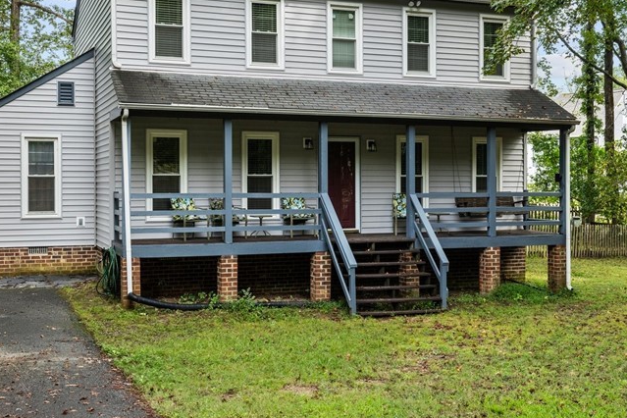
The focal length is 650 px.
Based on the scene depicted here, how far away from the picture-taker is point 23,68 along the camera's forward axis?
23.1m

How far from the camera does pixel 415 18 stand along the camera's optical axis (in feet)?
45.4

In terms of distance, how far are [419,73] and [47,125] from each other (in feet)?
26.3

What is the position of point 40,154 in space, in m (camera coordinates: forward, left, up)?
(13.86, 5.84, 1.17)

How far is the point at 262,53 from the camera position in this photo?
12.9 m

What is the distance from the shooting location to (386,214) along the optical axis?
1372 centimetres

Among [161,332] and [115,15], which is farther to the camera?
[115,15]

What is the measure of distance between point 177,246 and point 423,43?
6935 millimetres

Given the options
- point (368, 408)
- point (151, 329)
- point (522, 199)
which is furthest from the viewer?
point (522, 199)

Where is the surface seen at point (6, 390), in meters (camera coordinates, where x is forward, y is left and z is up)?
(6.53, 3.10, -1.83)

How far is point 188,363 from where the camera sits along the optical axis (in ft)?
24.4

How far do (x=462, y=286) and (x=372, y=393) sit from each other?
771 cm

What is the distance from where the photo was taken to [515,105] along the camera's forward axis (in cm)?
1340

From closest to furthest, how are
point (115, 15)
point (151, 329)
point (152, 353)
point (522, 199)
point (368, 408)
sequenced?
point (368, 408) < point (152, 353) < point (151, 329) < point (115, 15) < point (522, 199)

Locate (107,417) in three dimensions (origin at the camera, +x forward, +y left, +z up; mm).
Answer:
(5788, 1845, -1866)

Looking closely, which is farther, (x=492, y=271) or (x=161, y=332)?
(x=492, y=271)

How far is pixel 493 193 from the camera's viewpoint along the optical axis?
1255cm

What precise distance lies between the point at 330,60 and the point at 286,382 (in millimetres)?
8090

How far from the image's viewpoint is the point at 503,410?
5.90m

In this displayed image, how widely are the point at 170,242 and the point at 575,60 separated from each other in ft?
63.6

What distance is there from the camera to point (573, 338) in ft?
29.4

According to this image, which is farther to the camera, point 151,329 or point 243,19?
point 243,19

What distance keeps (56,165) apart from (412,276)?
8008 millimetres
